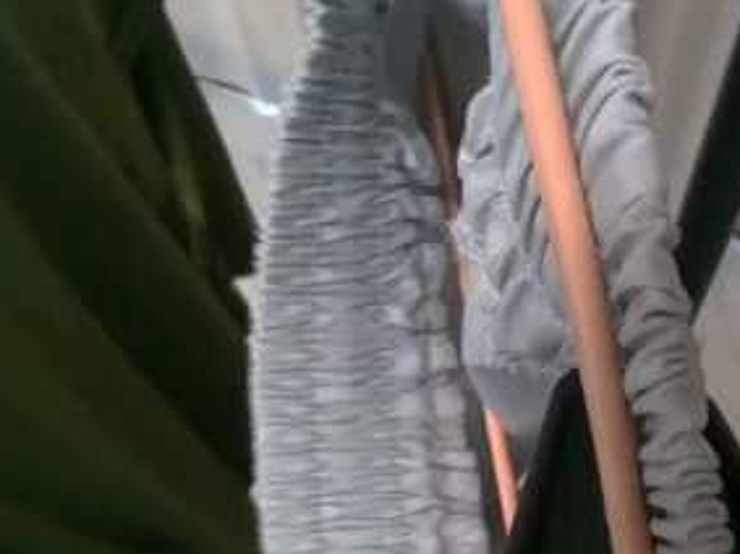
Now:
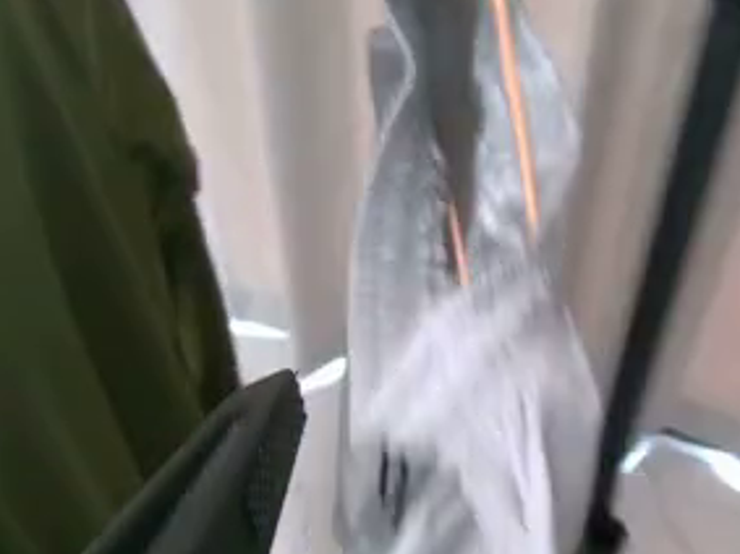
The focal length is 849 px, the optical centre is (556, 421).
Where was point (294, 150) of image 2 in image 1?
out of view
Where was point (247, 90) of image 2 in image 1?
out of view
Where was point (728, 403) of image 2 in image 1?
out of view
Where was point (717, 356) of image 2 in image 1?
out of view
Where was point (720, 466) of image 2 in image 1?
out of view
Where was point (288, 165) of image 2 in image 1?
out of view
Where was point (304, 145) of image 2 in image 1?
out of view
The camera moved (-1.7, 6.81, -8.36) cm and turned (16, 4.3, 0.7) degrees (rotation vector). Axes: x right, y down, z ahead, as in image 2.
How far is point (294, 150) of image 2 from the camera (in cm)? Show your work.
In image 1: out of view, so can't triangulate
Depth by eye: about 123.6 cm
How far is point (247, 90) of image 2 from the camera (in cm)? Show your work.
In image 1: out of view, so can't triangulate
Depth by eye: about 121.7 cm
